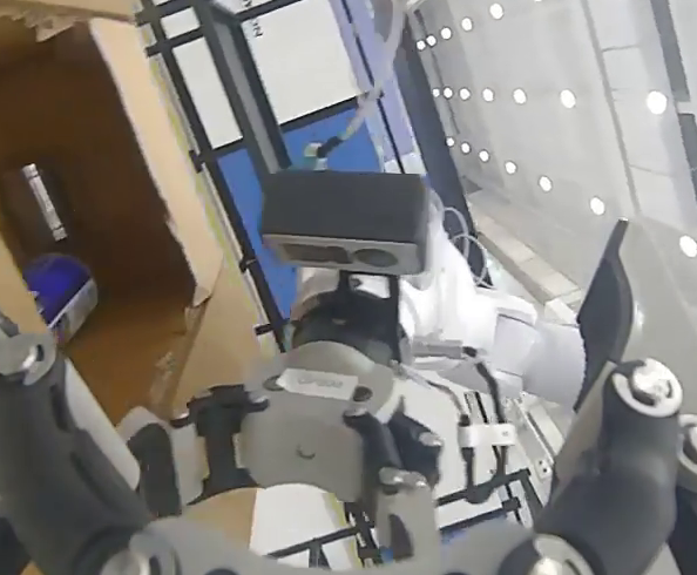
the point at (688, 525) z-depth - 82 millimeters.
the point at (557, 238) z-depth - 6550 millimeters.
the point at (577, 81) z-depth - 5505 millimeters.
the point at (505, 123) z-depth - 6500 millimeters.
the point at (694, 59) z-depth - 4398 millimeters.
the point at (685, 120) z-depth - 4765 millimeters.
